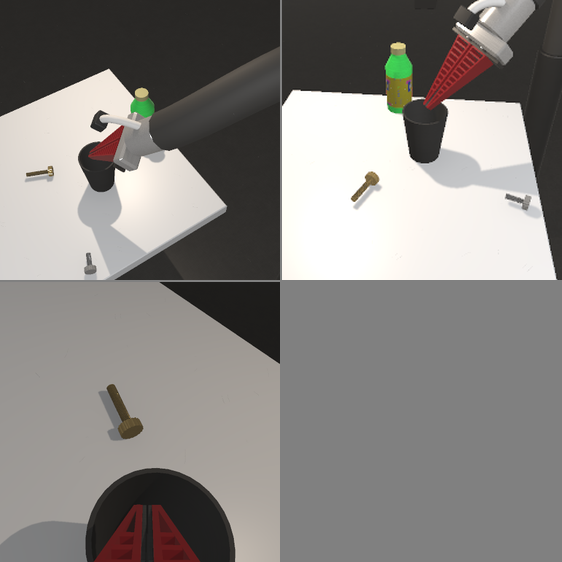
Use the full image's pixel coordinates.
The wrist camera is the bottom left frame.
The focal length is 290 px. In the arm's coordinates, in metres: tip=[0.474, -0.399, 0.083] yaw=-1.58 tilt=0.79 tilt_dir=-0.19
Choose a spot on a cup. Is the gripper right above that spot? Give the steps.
Cup: pixel (177, 503)
Where the gripper would land if it went straight down: (122, 554)
Gap right in the image ≈ 0.029 m
Gap up in the image ≈ 0.022 m
Image right, in the arm's axes = (cos(yaw), sin(yaw)) = (cos(-1.58), sin(-1.58)) = (-0.009, -1.000)
Image up, in the arm's axes = (-sin(yaw), cos(yaw)) = (1.000, -0.009)
Move = gap right × image right + gap up × image up = 0.029 × (-0.009, -1.000) + 0.022 × (1.000, -0.009) = (0.022, -0.029) m
Goal = tip + move = (0.474, -0.399) + (0.022, -0.029) = (0.496, -0.428) m
Length of the move = √(0.022² + (-0.029)²) = 0.036 m
Lined up (within 0.02 m)? 0.036 ≥ 0.02, so no
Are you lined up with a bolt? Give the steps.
Bolt: pixel (128, 423)
Where the gripper would land if it went straight down: (122, 554)
Gap right in the image ≈ -0.002 m
Gap up in the image ≈ 0.113 m
Image right, in the arm's axes = (cos(yaw), sin(yaw)) = (cos(-1.58), sin(-1.58)) = (-0.009, -1.000)
Image up, in the arm's axes = (-sin(yaw), cos(yaw)) = (1.000, -0.009)
Move = gap right × image right + gap up × image up = -0.002 × (-0.009, -1.000) + 0.113 × (1.000, -0.009) = (0.113, 0.001) m
Goal = tip + move = (0.474, -0.399) + (0.113, 0.001) = (0.587, -0.398) m
Length of the move = √(0.113² + 0.001²) = 0.113 m
Lined up (within 0.02 m)? 0.113 ≥ 0.02, so no
